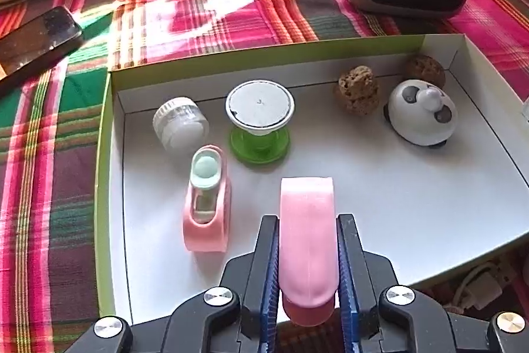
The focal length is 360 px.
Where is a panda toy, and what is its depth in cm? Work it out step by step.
Location: (420, 111)
Opposite edges: (408, 141), (434, 85)
Size in the image = √((434 − 408)² + (141 − 85)²) = 62 px
Actual size ≈ 3.7 cm
Distance from the camera = focal length × actual size ÷ size in the image = 360 × 3.7 ÷ 62 = 21.5 cm
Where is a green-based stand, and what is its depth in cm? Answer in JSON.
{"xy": [259, 116], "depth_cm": 17.2}
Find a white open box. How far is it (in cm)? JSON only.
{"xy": [493, 111], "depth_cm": 22.5}
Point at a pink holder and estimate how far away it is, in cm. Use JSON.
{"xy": [207, 205], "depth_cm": 15.2}
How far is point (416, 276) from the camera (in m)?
0.16
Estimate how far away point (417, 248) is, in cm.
17.1
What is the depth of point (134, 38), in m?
0.25
